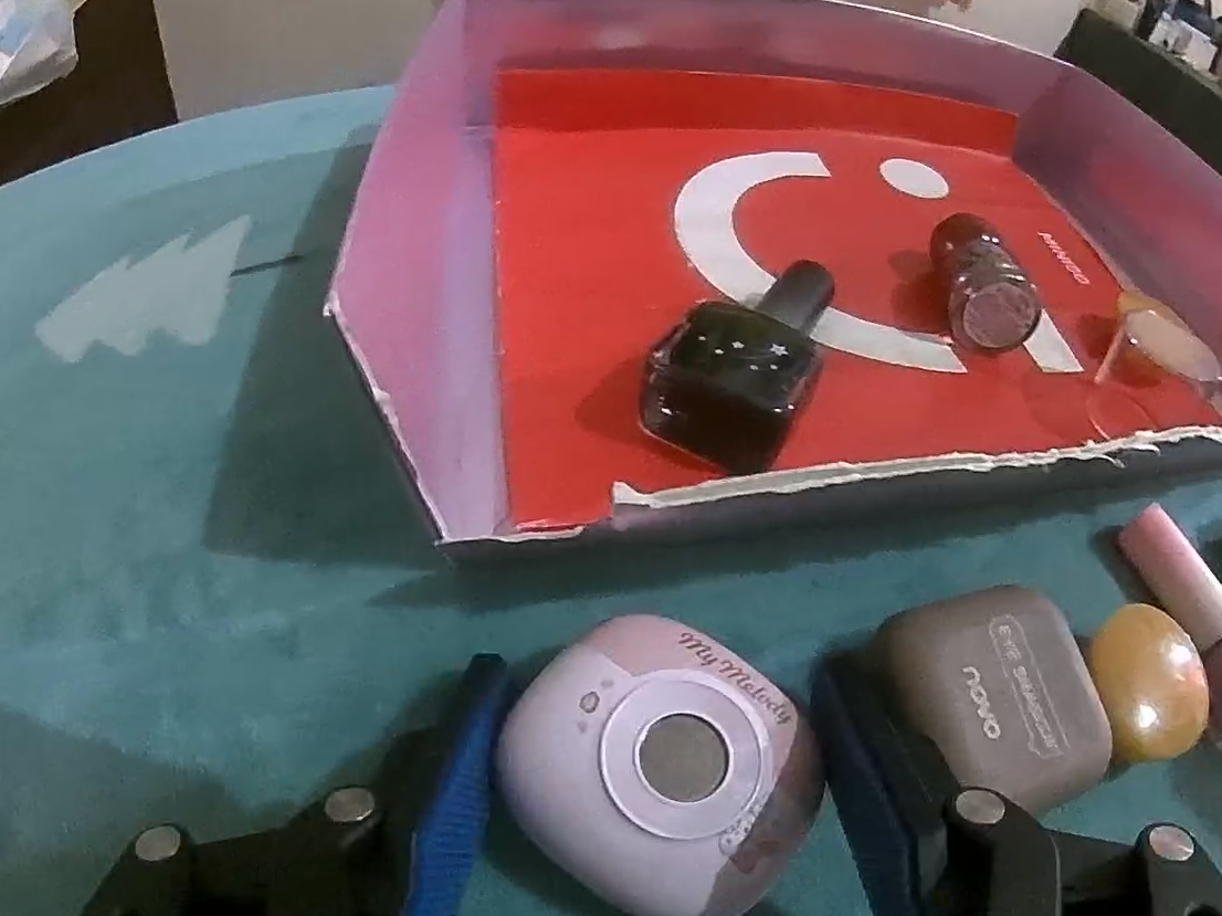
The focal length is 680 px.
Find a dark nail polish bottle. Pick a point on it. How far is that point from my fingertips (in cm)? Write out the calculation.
Where the fingertips would meet: pixel (659, 676), depth ≈ 13.1 cm
Dark nail polish bottle: pixel (724, 383), depth ≈ 14.1 cm
Forward = object depth − fingertip depth = 14.1 − 13.1 = 1.0 cm
Right of the fingertips ≈ 1.4 cm
Down from the fingertips ≈ -5.9 cm
Distance = √(forward² + right² + down²) = √(1.0² + 1.4² + (-5.9)²) = 6.1 cm
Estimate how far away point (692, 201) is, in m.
0.229
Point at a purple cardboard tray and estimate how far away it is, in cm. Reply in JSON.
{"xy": [1172, 219], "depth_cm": 23.0}
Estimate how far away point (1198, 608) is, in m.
0.134
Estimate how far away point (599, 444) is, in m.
0.157
